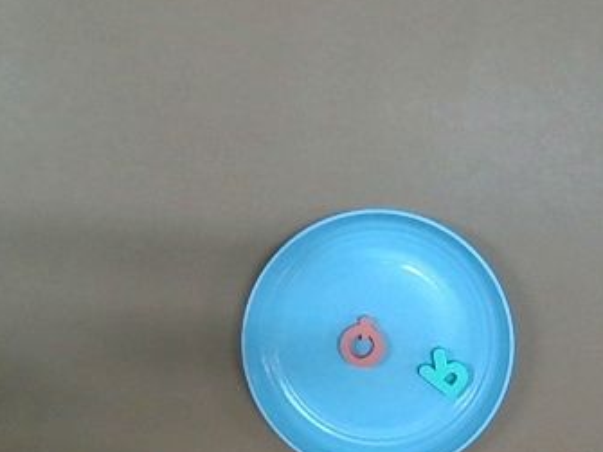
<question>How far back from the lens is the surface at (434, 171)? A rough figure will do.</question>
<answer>Looks like 51 cm.</answer>
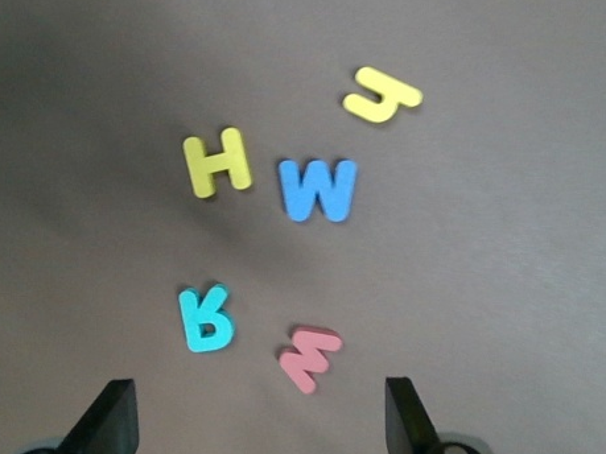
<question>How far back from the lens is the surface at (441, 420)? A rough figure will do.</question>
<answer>Looks like 28 cm.</answer>
